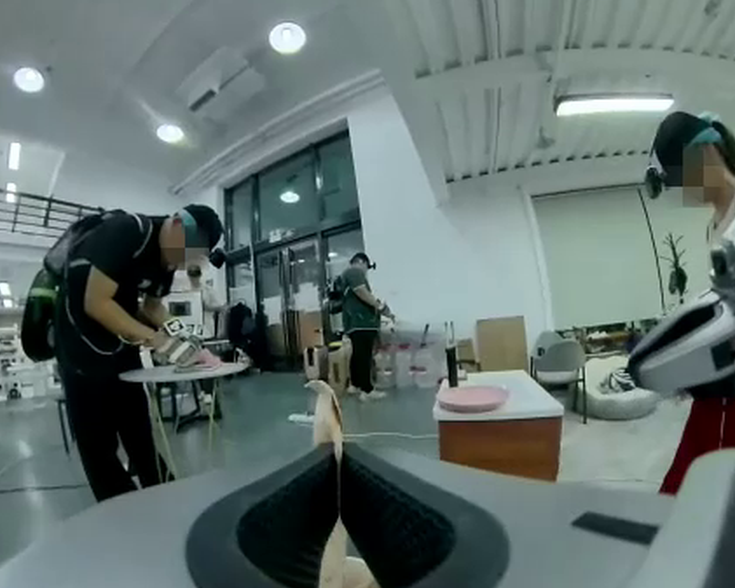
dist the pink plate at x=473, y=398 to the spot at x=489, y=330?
Looks like 2.8 m.

